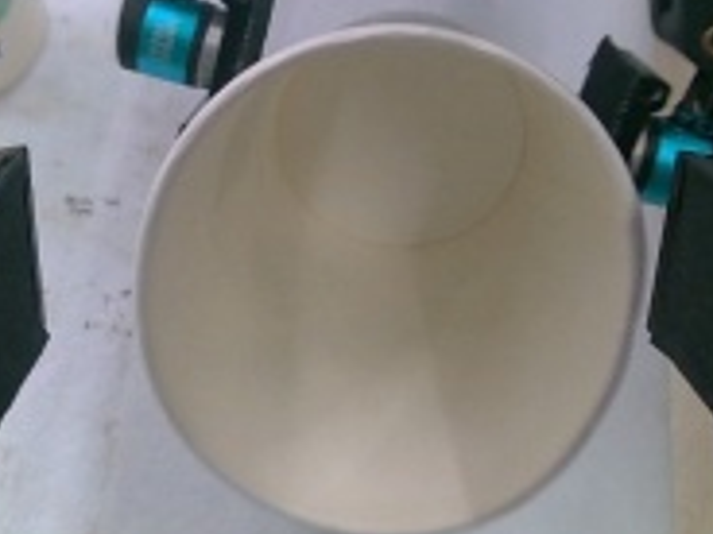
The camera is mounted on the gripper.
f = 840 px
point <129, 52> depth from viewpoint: 13.6 cm.
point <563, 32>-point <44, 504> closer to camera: Point <44, 504>.
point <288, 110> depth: 15.2 cm.
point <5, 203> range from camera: 8.9 cm.
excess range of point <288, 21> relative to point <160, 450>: 3.9 cm.
